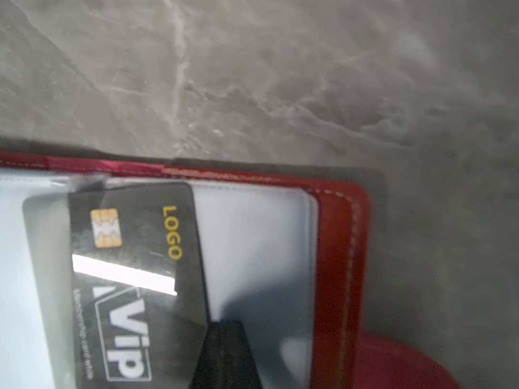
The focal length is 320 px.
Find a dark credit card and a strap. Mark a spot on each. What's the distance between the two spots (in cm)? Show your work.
Dark credit card: pixel (136, 258), depth ≈ 9.5 cm
Strap: pixel (403, 387), depth ≈ 8.8 cm
Offset in the image plane ≈ 8.0 cm
Depth offset = 9.5 - 8.8 = 0.7 cm
Straight-line distance = sqrt(offset in the image plane^2 + depth offset^2) = sqrt(8.0^2 + 0.7^2) = 8.0 cm
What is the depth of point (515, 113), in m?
0.074
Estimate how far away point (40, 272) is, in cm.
10.5
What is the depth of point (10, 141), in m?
0.115
